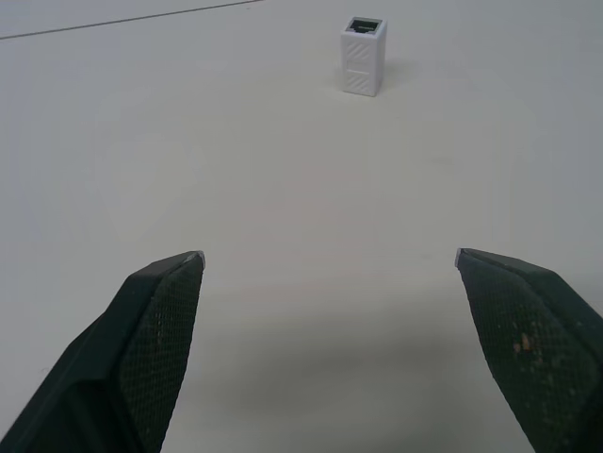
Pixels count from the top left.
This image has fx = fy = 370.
Pixel (369,34) or pixel (100,321): which one is farther away from the camera? -> Pixel (369,34)
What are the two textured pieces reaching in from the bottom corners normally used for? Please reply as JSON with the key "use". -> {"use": "gripping and picking up objects"}
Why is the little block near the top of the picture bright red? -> It's white, not red.
what is distance of pixel (355,84) to the camera
Report lengths in millimetres. -> 210 mm
What distance is pixel (181,377) from the camera at in millimetres? -> 83 mm
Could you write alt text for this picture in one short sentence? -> Two dark gripper fingers frame a pale, nearly empty surface with one small object near the top.
i need the depth for the white coupler @ (363,57)
Report lengths in millimetres. -> 196 mm
